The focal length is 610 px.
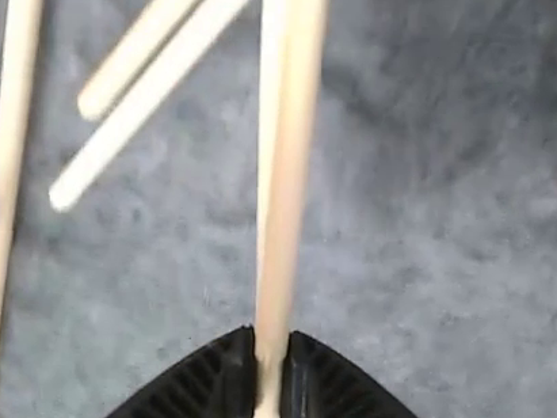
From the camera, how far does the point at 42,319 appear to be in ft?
0.58

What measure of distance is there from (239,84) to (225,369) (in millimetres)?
59

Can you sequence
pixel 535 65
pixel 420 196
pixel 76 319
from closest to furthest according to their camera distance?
1. pixel 535 65
2. pixel 420 196
3. pixel 76 319

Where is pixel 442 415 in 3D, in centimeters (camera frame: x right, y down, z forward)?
(5.4, 6.8, 19.6)

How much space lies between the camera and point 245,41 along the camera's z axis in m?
0.13

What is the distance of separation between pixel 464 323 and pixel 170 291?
0.275 ft

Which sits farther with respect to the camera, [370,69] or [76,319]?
[76,319]

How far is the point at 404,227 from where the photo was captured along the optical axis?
152 mm

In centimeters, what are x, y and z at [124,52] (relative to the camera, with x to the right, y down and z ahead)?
(-3.0, -3.1, 12.6)

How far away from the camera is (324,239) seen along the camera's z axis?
156mm

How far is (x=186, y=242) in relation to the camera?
0.519ft

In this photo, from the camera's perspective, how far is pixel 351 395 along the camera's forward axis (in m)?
0.11

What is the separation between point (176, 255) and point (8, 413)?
96 mm

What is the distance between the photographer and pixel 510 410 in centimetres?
19.4

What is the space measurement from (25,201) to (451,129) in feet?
0.34

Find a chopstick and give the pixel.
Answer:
[287, 130]

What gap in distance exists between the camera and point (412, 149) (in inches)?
5.49

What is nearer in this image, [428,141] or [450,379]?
[428,141]
